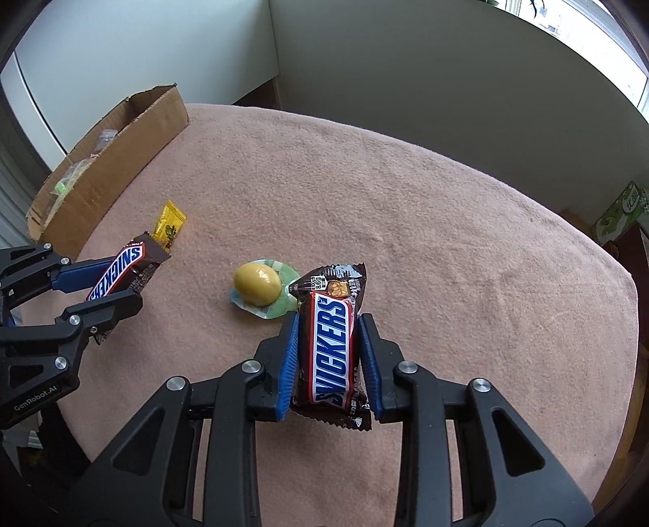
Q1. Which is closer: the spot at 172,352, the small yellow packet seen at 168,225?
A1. spot at 172,352

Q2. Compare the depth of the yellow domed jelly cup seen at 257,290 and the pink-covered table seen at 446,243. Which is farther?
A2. pink-covered table

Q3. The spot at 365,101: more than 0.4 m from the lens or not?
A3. yep

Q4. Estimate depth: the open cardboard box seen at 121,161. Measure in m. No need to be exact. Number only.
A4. 0.20

